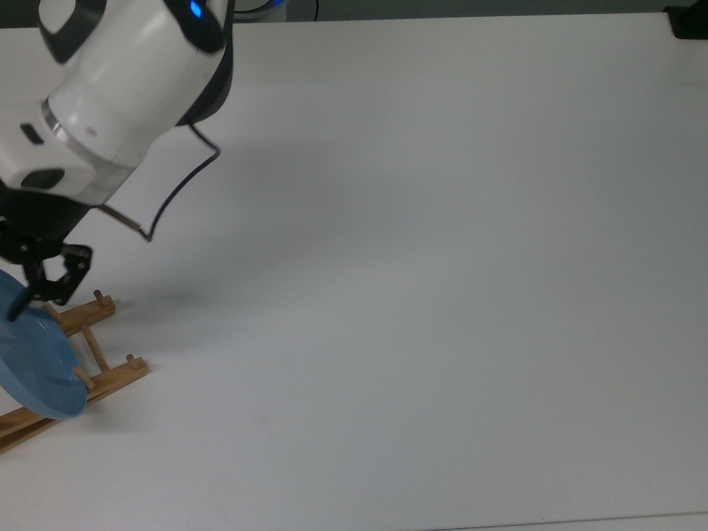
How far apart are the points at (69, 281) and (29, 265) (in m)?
0.038
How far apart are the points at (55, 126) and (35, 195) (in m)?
0.062
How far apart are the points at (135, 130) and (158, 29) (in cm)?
8.0
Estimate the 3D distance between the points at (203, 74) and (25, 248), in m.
0.225
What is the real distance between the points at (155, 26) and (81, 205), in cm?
16.8
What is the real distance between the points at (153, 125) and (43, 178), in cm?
9.2
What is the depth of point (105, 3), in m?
0.501
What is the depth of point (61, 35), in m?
0.512
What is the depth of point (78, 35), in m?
0.507
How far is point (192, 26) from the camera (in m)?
0.476
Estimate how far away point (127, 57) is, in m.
0.476
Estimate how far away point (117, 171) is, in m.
0.530
